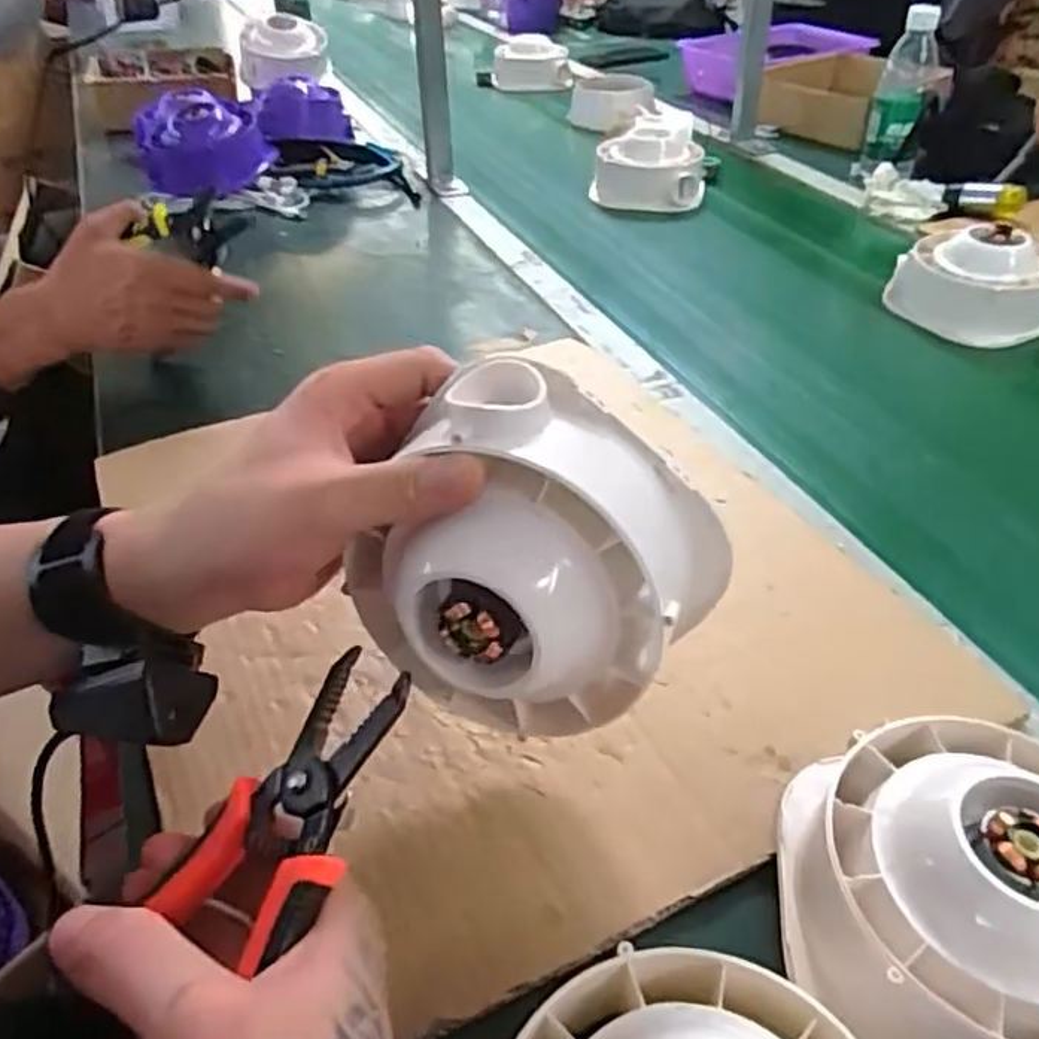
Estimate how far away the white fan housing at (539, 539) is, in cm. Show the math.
Edge pixels: (422, 412), (689, 632)
True size ≈ 13.3 cm
Apparent size = √((689 − 422)² + (632 − 412)²) = 346 px
Focal length ≈ 840 px
Depth = focal length × true size / apparent size = 840 × 13.3 / 346 = 32.3 cm
